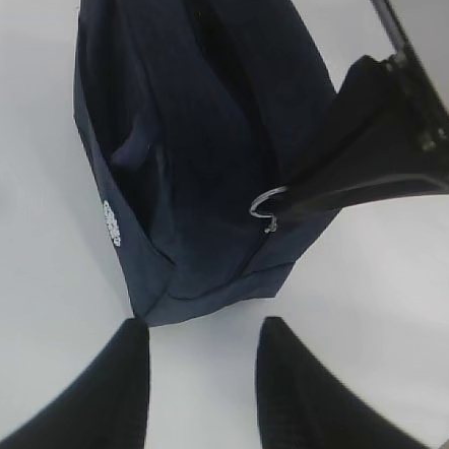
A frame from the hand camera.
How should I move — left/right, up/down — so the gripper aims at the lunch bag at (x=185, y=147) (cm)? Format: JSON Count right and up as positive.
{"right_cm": -0.8, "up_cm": 2.0}

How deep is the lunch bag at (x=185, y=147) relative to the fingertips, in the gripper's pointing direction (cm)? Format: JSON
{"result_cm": 13.8}

